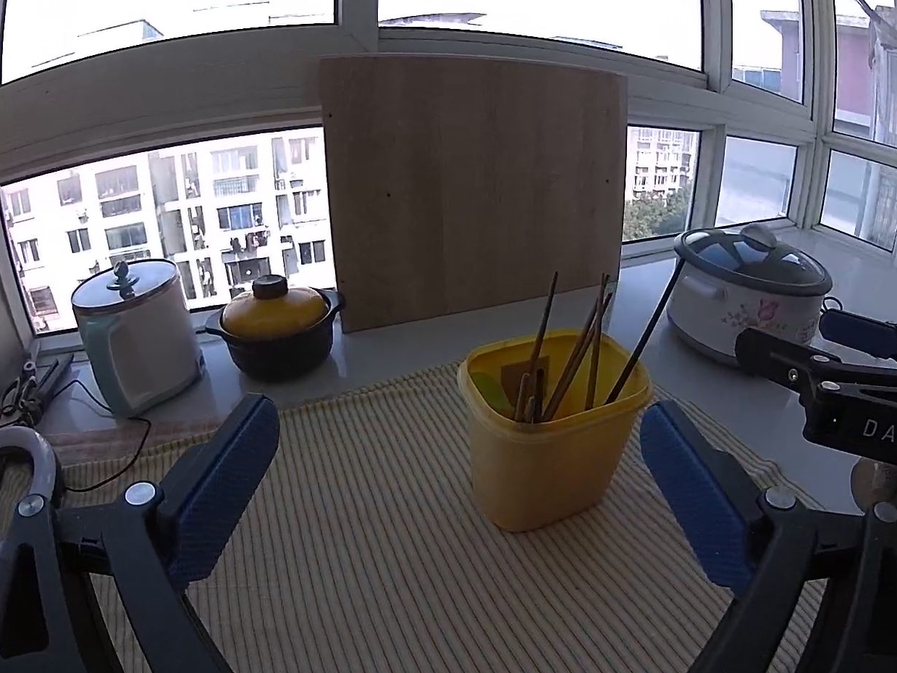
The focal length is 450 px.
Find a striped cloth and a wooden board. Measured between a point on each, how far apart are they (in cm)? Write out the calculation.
Striped cloth: at (363, 597), depth ≈ 27.7 cm
Wooden board: at (476, 175), depth ≈ 69.0 cm
Offset across the image ≈ 42.0 cm
Depth offset = 69.0 − 27.7 = 41.3 cm
Distance = √(offset across the image² + depth offset²) = √(42.0² + 41.3²) = 58.9 cm
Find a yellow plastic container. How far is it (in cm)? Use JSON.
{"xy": [540, 473], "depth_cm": 30.3}
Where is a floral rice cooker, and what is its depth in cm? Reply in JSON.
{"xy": [741, 279], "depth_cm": 50.4}
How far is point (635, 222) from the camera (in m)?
1.027
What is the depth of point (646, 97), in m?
0.821
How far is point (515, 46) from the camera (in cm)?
72.9
